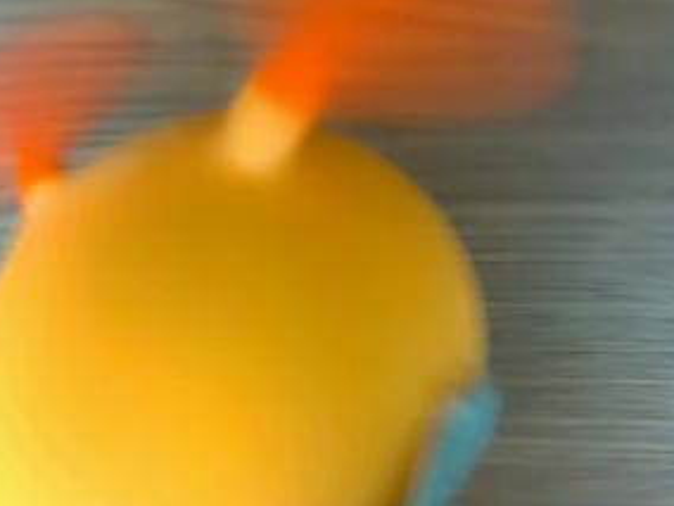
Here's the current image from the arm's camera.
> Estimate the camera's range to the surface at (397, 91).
The depth is 12.3 cm.
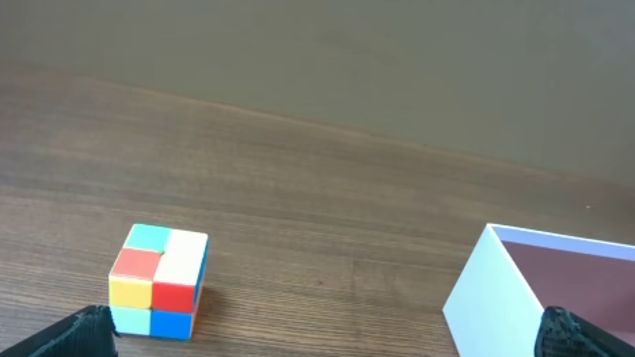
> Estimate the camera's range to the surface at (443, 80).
The depth is 59.1 cm.
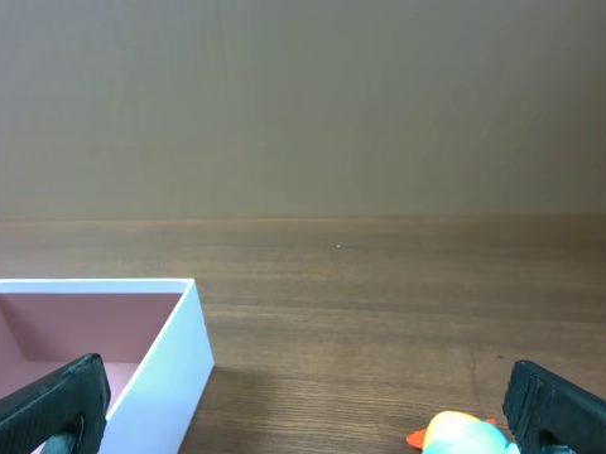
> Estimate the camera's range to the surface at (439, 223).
The depth is 58.6 cm.
